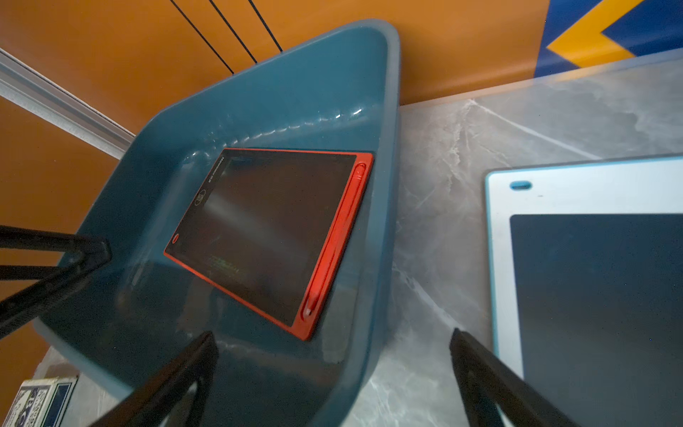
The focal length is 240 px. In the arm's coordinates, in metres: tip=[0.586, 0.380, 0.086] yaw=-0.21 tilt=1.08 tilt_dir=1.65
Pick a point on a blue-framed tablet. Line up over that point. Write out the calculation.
Blue-framed tablet: at (591, 277)
Going straight down, the gripper lands at: (385, 352)
Error right in the picture ~ 0.106 m
Error up in the picture ~ 0.030 m
Picture right, in the arm's axes = (cos(yaw), sin(yaw)) = (cos(-0.21), sin(-0.21)) = (0.978, -0.208)
Picture up, in the arm's axes = (-sin(yaw), cos(yaw)) = (0.208, 0.978)
Move = error right * picture right + error up * picture up = 0.106 * (0.978, -0.208) + 0.030 * (0.208, 0.978) = (0.110, 0.007) m
Target = tip + move = (0.586, 0.380) + (0.110, 0.007) = (0.696, 0.387) m
Length of the move = sqrt(0.110**2 + 0.007**2) = 0.110 m
Lined up to begin with (within 0.02 m)? 0.110 >= 0.02, so no
